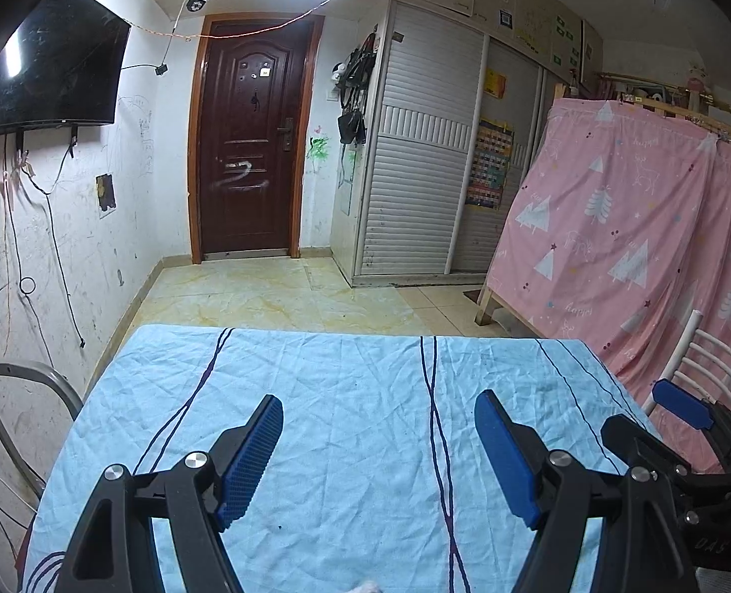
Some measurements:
When you look at this picture and think about how far things are from the camera, which would you say is nearer, the surface at x=423, y=526 or the surface at x=418, y=250?
a. the surface at x=423, y=526 b. the surface at x=418, y=250
a

camera to the surface at x=385, y=284 distance pls
a. 3.47 metres b. 5.47 metres c. 2.20 metres
c

Tell me the distance from the camera to the surface at x=615, y=160.
a. 3.87 metres b. 1.00 metres c. 1.97 metres d. 7.59 metres
b

Estimate the distance between the camera and the surface at x=329, y=306.
a. 2.96 metres b. 1.88 metres
b

Estimate the camera's range to the surface at x=185, y=116.
a. 1.70 metres b. 0.86 metres c. 1.21 metres
a

